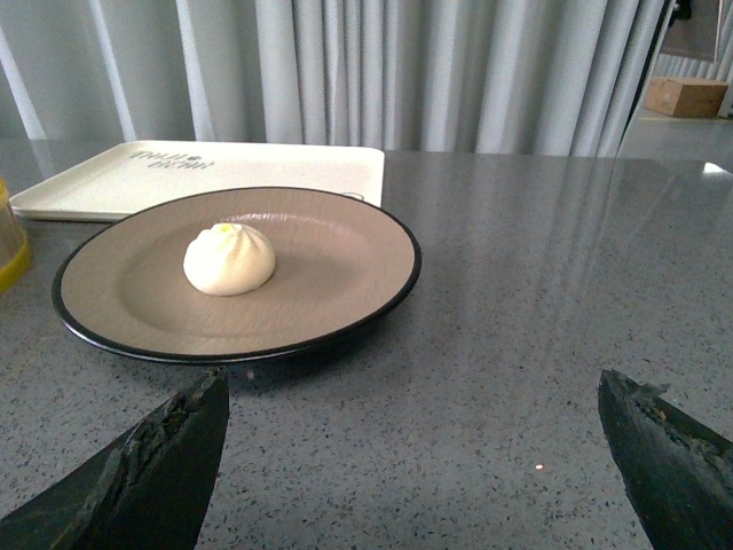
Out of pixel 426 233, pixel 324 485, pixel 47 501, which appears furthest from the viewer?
pixel 426 233

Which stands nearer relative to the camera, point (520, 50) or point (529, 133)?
point (520, 50)

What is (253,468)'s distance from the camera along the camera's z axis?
8.51 inches

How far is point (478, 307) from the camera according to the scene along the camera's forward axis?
1.121ft

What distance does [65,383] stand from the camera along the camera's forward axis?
264 mm

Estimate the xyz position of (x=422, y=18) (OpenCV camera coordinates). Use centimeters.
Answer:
(7.9, -37.7, 65.2)

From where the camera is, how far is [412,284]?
272 mm

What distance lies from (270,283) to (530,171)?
1.585 ft

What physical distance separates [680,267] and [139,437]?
0.46 meters

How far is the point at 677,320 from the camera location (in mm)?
331

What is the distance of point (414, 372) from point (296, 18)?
56.5cm

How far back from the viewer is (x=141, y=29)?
2.186 ft

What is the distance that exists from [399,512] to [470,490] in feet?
0.11

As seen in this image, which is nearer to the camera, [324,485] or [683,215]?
[324,485]

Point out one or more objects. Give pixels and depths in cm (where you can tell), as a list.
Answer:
- tray (288, 166)
- plate (333, 288): 31.2 cm
- speckled grey table (538, 288): 36.9 cm
- bun (230, 259): 29.0 cm
- cardboard box (686, 96)

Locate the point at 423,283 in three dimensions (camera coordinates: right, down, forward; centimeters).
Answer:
(4.6, 0.3, 37.1)

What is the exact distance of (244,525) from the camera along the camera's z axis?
192 mm

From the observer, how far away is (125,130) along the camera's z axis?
2.406 feet
